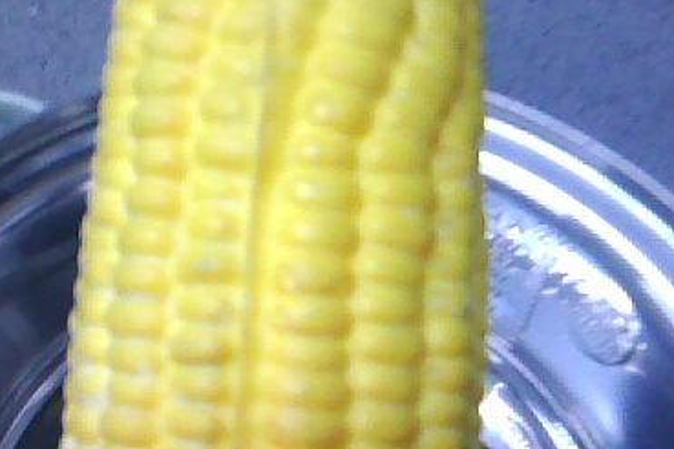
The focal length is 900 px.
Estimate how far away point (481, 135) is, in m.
0.098
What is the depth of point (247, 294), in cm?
8.4
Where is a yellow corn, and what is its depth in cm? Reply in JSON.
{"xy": [273, 395], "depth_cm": 8.2}
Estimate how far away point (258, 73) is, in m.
0.086
